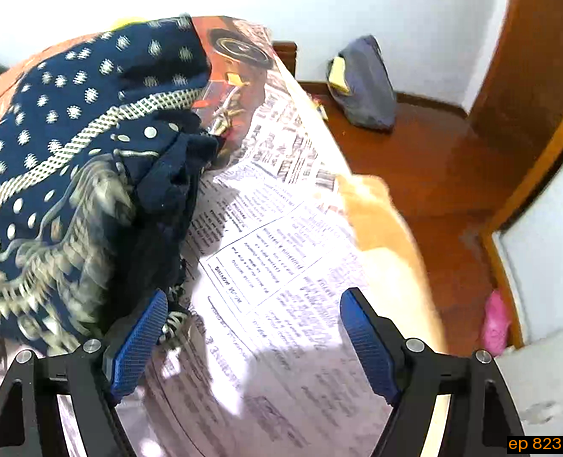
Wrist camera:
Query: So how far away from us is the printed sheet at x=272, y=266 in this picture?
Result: ~170 mm.
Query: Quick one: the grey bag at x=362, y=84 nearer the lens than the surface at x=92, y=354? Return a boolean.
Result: False
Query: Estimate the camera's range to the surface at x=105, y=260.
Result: ~97 mm.
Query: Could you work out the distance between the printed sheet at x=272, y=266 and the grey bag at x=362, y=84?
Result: ~1208 mm.
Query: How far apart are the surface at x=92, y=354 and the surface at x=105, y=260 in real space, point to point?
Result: ~50 mm.
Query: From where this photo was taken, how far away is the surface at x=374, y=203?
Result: ~240 mm.
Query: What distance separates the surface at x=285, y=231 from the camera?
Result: ~193 mm.
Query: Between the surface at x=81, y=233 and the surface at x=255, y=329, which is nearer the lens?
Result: The surface at x=81, y=233.
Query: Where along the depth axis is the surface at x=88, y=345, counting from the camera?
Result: ~61 mm.
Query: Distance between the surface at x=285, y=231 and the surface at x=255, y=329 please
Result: ~77 mm.
